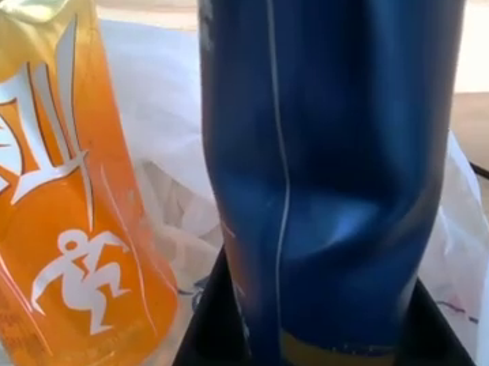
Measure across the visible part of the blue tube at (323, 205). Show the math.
Actual size ≈ 2.8 cm
Edges: (218, 205), (436, 205)
Size in the image = 436 - 218 = 218 px
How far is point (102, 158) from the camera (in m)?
0.139
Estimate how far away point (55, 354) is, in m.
0.161
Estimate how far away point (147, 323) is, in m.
0.176
